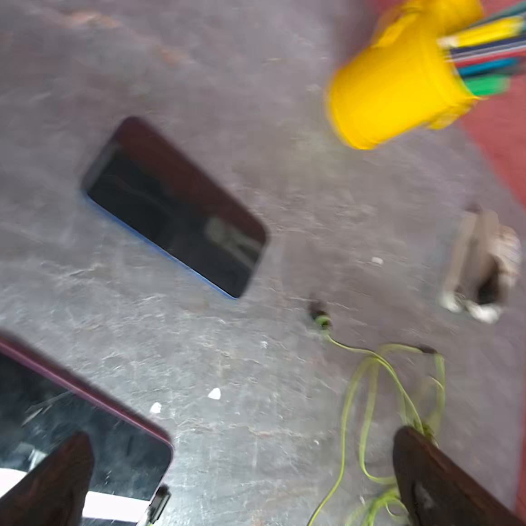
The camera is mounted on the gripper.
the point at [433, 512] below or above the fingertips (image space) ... below
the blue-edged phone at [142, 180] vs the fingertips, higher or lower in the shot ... higher
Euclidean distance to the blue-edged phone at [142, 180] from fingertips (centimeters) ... 18.5
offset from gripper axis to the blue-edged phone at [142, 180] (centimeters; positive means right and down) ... [-7.4, -4.2]
